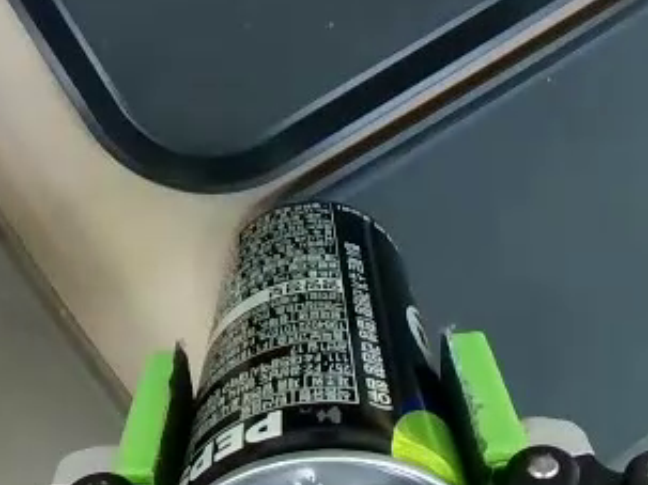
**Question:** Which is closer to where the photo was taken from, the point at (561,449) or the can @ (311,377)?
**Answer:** point at (561,449)

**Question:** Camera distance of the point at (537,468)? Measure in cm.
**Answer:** 12.2

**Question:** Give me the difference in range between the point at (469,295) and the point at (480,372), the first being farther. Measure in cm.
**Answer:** 22.6

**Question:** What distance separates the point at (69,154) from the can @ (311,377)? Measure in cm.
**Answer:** 20.8

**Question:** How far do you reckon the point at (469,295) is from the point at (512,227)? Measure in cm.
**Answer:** 4.0

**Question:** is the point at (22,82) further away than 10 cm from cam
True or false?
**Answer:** true

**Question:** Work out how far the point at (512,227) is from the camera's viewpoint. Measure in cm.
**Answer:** 37.2

